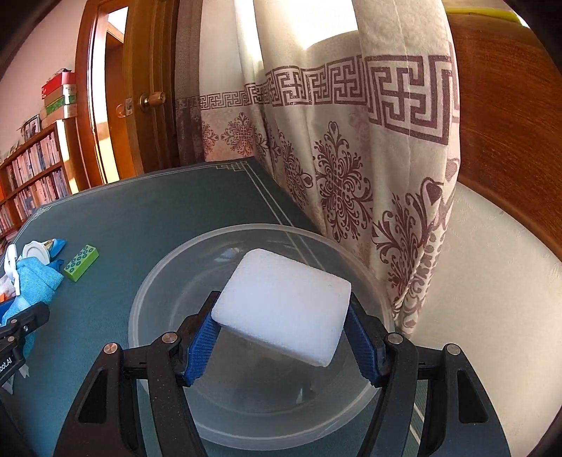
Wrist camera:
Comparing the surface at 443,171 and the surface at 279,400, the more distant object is the surface at 279,400.
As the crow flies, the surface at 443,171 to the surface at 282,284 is 10cm.
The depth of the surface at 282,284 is 10cm.
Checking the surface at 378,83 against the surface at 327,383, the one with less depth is the surface at 378,83.
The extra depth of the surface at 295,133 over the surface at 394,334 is 16cm.
